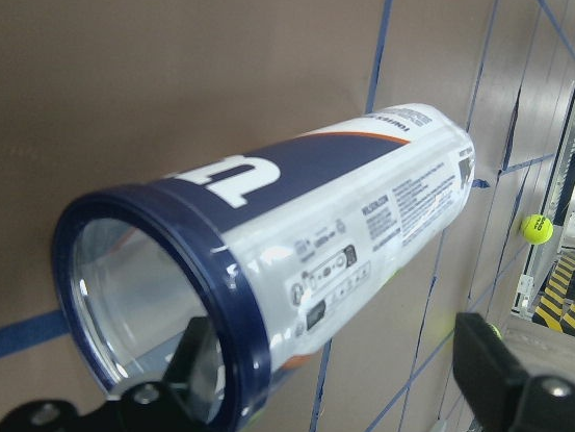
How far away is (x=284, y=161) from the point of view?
0.512 ft

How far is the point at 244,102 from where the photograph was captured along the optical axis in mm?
205

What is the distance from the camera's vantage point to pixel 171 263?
0.541 feet

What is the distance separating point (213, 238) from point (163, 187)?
0.02 m

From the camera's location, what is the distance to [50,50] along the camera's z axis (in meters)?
0.13

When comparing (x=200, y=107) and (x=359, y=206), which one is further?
(x=200, y=107)

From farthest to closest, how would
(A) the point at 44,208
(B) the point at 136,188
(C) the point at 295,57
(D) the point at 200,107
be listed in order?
(C) the point at 295,57, (D) the point at 200,107, (A) the point at 44,208, (B) the point at 136,188

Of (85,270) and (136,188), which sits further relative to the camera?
(85,270)

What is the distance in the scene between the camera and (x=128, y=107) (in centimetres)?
15.9

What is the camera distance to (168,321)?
0.554ft

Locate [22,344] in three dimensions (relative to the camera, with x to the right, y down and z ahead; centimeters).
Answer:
(-8.2, 3.9, 15.2)

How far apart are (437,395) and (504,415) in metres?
0.70

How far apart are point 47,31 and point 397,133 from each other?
136mm

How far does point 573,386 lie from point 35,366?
153mm

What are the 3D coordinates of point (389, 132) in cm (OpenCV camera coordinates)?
(4.3, -3.5, 20.5)

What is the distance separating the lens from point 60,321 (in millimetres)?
161

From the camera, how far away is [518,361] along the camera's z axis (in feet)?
0.38

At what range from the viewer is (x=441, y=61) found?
38.3 cm

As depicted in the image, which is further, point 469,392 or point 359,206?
point 359,206

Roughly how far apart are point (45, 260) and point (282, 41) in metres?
0.13

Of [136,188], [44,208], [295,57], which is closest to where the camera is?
[136,188]

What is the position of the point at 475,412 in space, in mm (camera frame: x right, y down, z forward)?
(50, 53, 129)
